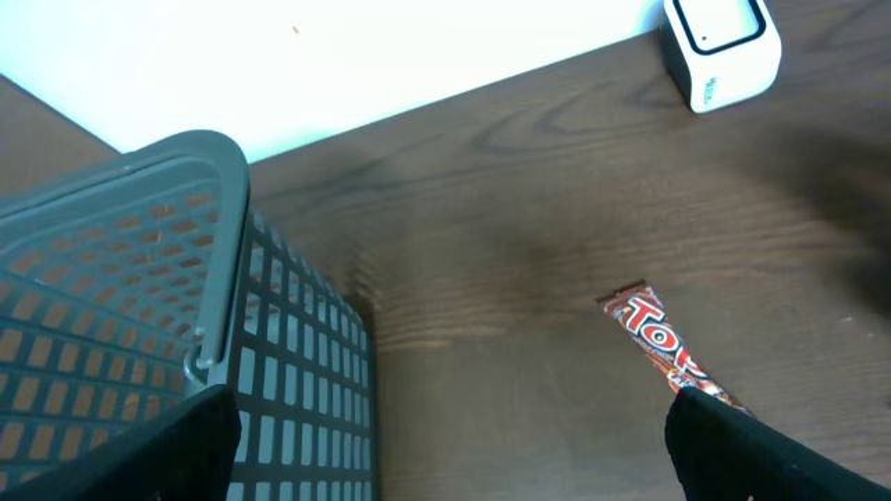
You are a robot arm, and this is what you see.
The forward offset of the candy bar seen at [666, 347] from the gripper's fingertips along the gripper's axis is 256 mm.
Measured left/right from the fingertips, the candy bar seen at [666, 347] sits 196 mm right.
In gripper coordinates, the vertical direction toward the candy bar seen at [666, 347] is down.
